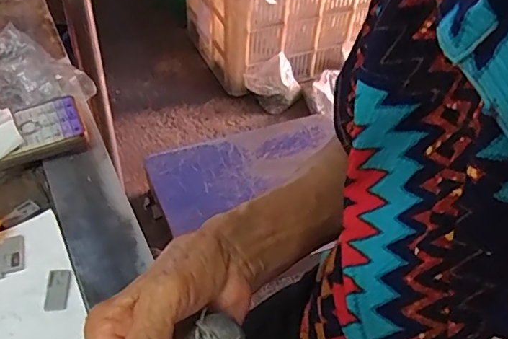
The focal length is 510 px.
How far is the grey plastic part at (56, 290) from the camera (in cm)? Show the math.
Endpoints: (61, 269), (54, 311)
Actual size ≈ 2.8 cm
Size in pixels = sqrt((61 - 54)^2 + (311 - 269)^2) = 43 px
Depth = focal length * actual size / size in pixels = 510 * 2.8 / 43 = 33.2 cm
